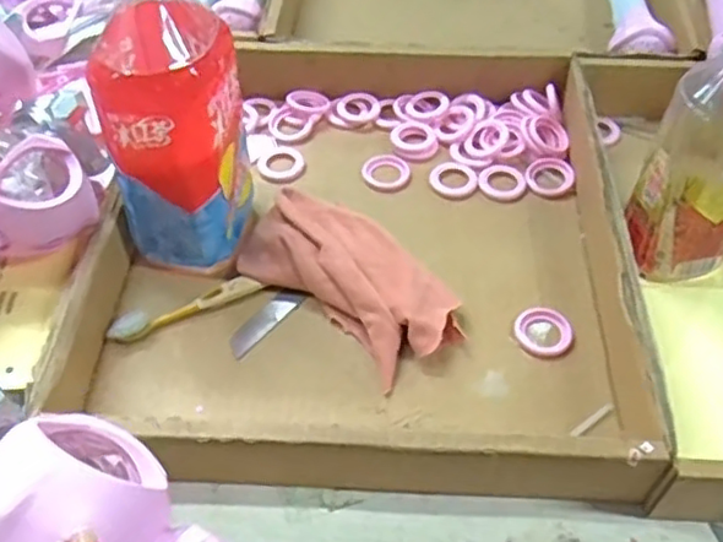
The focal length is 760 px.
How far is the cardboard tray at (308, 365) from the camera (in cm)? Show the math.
Edge pixels: (40, 381), (653, 381)
True size ≈ 42.8 cm
Apparent size = 653 - 40 = 613 px
Distance from the camera = focal length * true size / apparent size = 760 * 42.8 / 613 = 53.1 cm
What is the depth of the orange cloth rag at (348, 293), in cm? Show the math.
Edge pixels: (281, 190), (462, 338)
True size ≈ 15.9 cm
Apparent size = sqrt((462 - 281)^2 + (338 - 190)^2) = 234 px
Distance from the camera = focal length * true size / apparent size = 760 * 15.9 / 234 = 51.6 cm
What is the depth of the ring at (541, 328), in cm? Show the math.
Edge pixels: (512, 332), (573, 332)
True size ≈ 4.0 cm
Apparent size = 573 - 512 = 61 px
Distance from the camera = focal length * true size / apparent size = 760 * 4.0 / 61 = 49.8 cm
